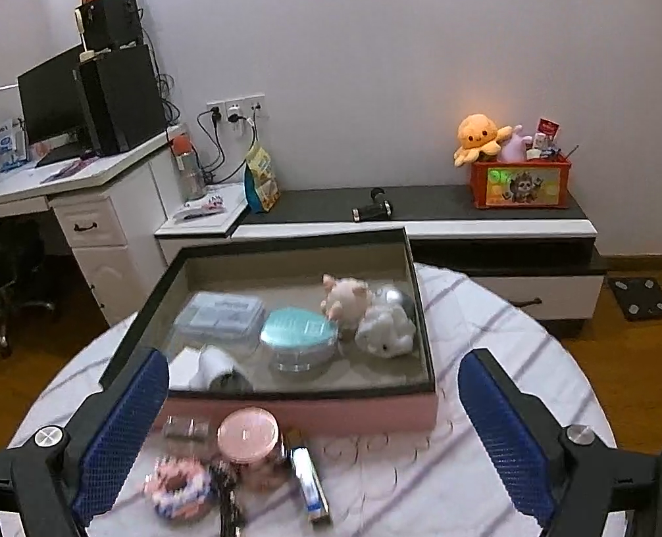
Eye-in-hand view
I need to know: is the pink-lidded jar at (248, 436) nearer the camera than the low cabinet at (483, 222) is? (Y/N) Y
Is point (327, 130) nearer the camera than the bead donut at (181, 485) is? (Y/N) N
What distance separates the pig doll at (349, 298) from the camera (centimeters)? Its depth is about 36.4 cm.
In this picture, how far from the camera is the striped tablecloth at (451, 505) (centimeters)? 23.8 cm.
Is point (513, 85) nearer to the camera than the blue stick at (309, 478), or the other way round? Closer: the blue stick at (309, 478)
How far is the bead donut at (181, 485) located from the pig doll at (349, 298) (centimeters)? It's about 21.4 cm.
